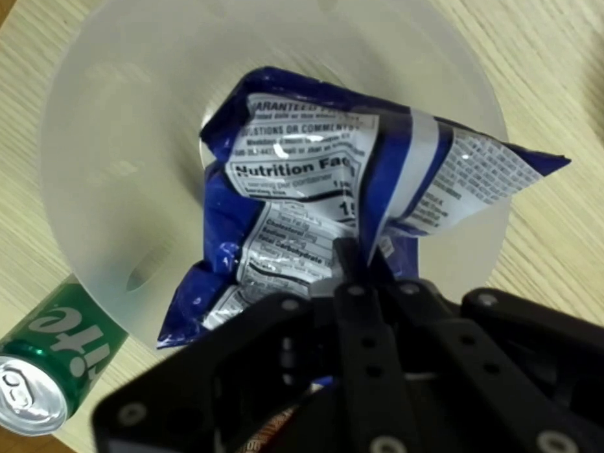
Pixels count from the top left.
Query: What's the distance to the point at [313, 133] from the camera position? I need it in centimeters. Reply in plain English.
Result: Measured from the camera, the point at [313, 133] is 14.8 centimetres away.
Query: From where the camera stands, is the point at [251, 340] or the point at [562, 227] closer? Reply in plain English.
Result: The nearer to the camera, of the point at [251, 340] and the point at [562, 227], is the point at [251, 340].
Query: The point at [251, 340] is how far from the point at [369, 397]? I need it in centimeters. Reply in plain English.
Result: Taking depth into account, the point at [369, 397] and the point at [251, 340] are 3.3 centimetres apart.
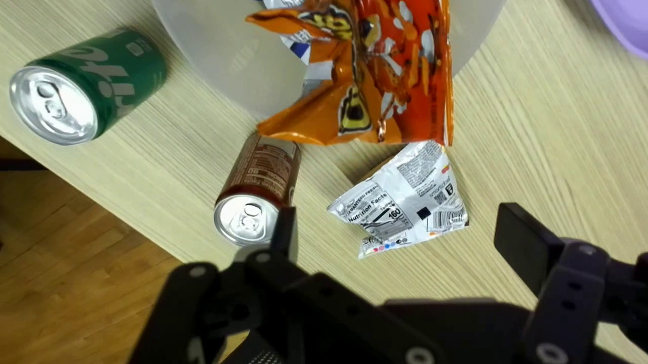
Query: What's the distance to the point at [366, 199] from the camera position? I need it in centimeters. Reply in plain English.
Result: Measured from the camera, the point at [366, 199] is 35.3 centimetres away.
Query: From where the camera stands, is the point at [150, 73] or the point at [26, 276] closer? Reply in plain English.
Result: The nearer to the camera, of the point at [150, 73] and the point at [26, 276], is the point at [150, 73].
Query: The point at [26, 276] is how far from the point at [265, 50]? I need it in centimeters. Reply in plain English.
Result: Taking depth into account, the point at [265, 50] and the point at [26, 276] are 193.3 centimetres apart.
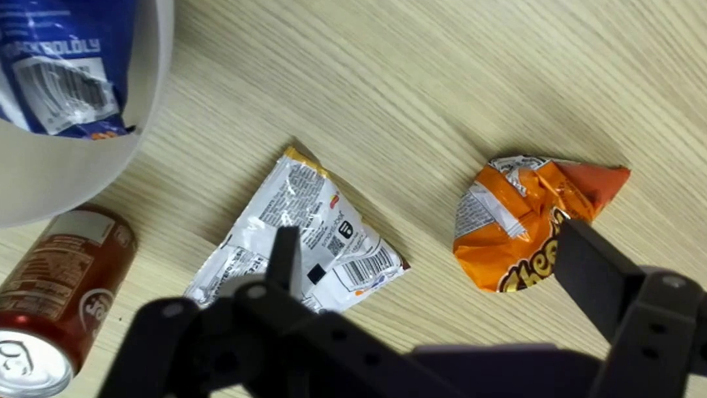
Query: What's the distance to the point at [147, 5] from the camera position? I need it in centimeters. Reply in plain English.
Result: Measured from the camera, the point at [147, 5] is 22.9 centimetres away.
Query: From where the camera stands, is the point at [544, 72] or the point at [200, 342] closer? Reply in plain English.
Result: The nearer to the camera, of the point at [544, 72] and the point at [200, 342], is the point at [200, 342].
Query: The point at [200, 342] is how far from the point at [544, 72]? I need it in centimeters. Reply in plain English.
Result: Taking depth into account, the point at [544, 72] and the point at [200, 342] are 25.0 centimetres apart.
